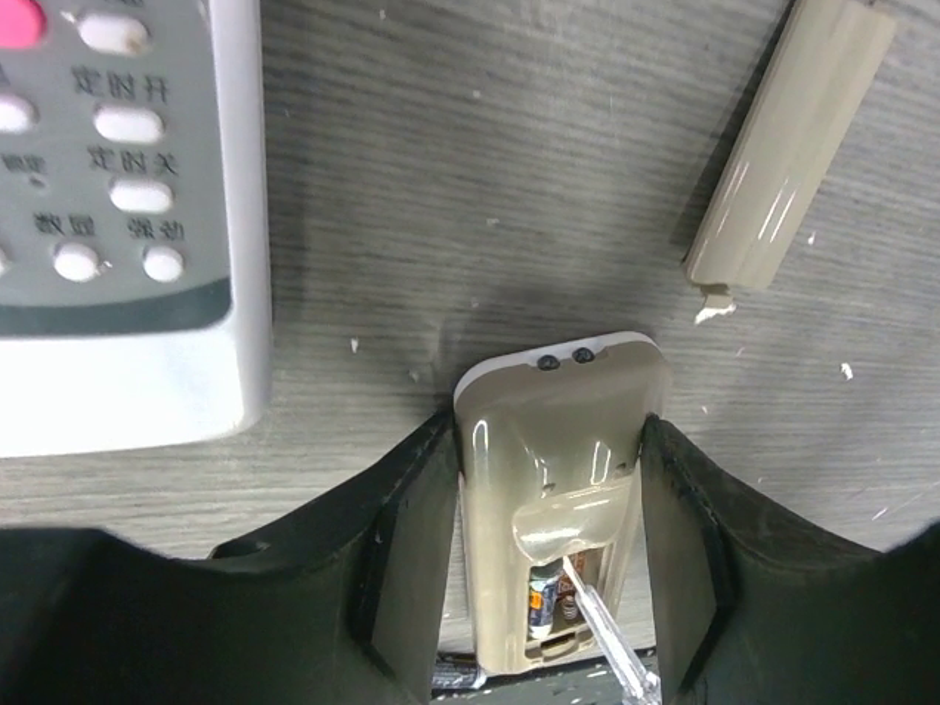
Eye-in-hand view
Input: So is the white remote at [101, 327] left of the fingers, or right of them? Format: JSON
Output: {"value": "left"}
